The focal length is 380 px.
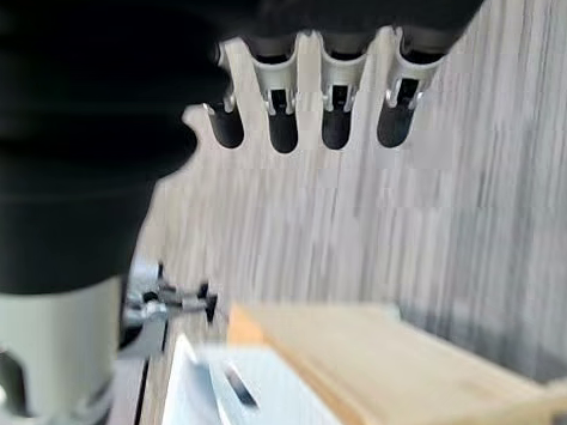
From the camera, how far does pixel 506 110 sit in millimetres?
772

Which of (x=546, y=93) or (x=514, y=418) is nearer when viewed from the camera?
(x=514, y=418)

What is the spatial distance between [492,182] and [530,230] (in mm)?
121

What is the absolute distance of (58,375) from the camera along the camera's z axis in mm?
198

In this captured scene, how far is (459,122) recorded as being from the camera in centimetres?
85.1

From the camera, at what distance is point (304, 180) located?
4.621ft

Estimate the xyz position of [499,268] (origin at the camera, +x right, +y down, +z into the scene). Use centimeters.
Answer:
(43.1, 11.2, 76.3)

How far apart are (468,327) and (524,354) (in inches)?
4.35

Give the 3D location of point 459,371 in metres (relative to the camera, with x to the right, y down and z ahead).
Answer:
(0.276, 0.248, 0.600)

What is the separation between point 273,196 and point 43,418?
1419 millimetres

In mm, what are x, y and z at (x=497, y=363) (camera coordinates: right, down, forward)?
(418, 295, 752)

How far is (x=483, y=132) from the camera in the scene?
806mm

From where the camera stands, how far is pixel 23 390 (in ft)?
0.650

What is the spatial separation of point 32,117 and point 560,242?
2.648 ft

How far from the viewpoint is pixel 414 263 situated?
0.925 m

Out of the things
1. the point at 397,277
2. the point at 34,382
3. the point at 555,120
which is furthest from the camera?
the point at 397,277

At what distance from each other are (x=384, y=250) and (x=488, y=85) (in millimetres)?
455

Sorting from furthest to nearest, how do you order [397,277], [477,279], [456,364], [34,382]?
[397,277] → [477,279] → [456,364] → [34,382]

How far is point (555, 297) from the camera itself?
26.88 inches

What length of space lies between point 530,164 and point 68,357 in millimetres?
810

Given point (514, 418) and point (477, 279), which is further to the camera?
point (477, 279)

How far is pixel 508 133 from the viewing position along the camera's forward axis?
767mm

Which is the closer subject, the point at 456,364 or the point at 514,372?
the point at 456,364
